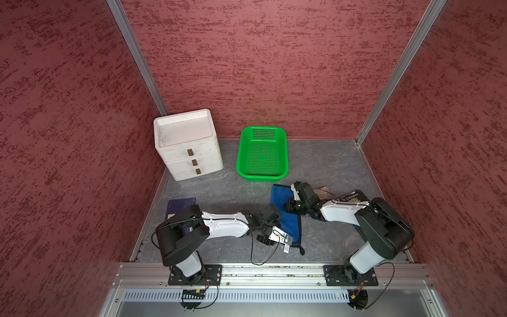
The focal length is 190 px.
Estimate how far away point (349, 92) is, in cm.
101.1
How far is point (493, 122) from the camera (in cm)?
55.5
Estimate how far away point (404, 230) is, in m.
0.471
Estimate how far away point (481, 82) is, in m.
0.586
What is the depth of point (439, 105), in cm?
72.4
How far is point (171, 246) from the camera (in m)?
0.446
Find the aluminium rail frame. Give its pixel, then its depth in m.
(403, 290), 0.770 m
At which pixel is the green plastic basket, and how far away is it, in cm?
(262, 152), 115.2 cm
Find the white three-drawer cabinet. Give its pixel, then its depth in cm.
(187, 142), 88.0 cm
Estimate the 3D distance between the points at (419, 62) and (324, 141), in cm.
57.9
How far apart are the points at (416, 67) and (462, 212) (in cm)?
60.5
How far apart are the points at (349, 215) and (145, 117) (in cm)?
97.6
